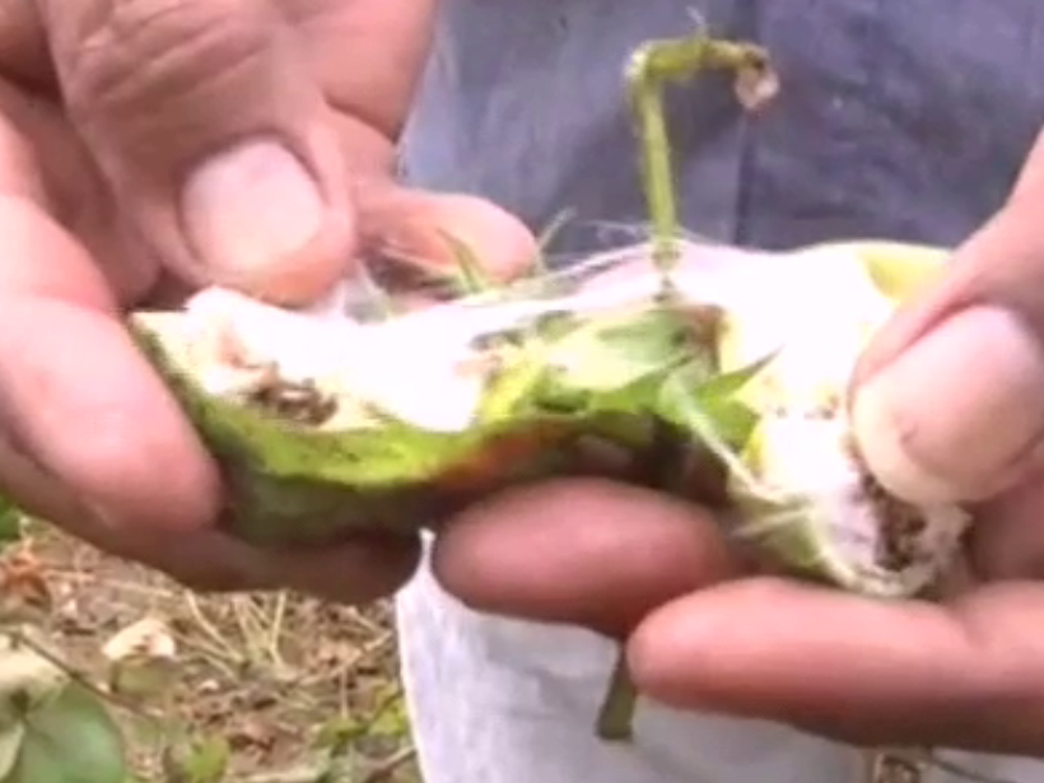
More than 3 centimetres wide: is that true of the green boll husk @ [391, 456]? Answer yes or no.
No
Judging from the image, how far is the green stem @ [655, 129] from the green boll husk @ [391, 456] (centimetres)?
Around 4.0 centimetres
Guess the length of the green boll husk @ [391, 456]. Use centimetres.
Around 4.7 centimetres
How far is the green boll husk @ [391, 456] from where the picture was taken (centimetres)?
Around 40.6 centimetres
